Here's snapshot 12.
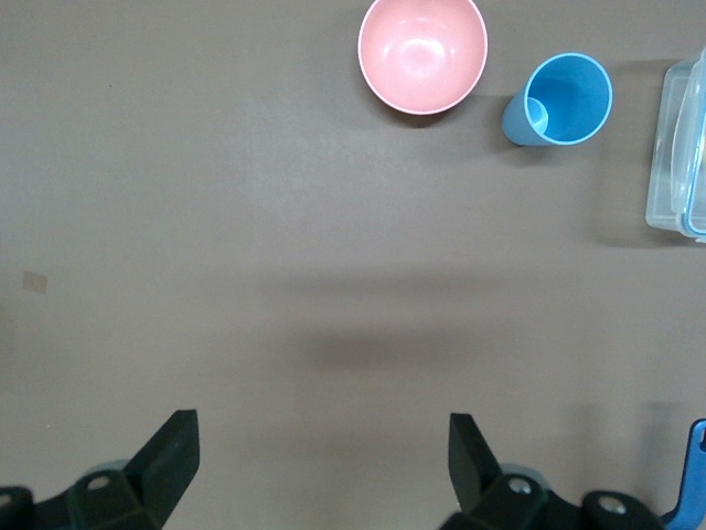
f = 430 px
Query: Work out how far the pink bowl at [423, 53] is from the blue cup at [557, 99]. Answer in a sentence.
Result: The segment joining the pink bowl at [423, 53] and the blue cup at [557, 99] has a length of 6 inches.
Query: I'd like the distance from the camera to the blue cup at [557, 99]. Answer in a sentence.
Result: The blue cup at [557, 99] is at a depth of 18 inches.
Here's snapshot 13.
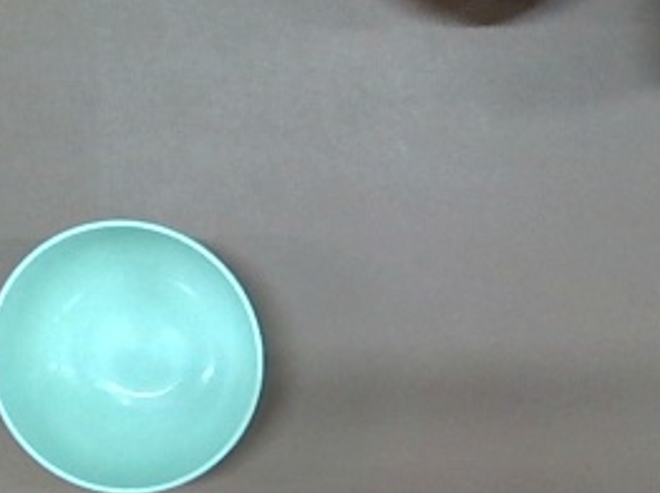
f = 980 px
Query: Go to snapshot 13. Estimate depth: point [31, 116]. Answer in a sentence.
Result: From where the picture was taken, point [31, 116] is about 20 inches away.
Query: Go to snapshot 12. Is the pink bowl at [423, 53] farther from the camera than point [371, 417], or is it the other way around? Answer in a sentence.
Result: In terms of distance to the camera, between the pink bowl at [423, 53] and point [371, 417] the larger belongs to point [371, 417].
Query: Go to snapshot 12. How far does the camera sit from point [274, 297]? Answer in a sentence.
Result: The estimated depth of point [274, 297] from the camera is 21 inches.
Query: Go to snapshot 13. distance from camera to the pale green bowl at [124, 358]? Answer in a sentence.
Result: The camera sees the pale green bowl at [124, 358] at a depth of 20 inches.
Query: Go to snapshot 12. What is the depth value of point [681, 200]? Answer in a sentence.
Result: From where the picture was taken, point [681, 200] is about 18 inches away.
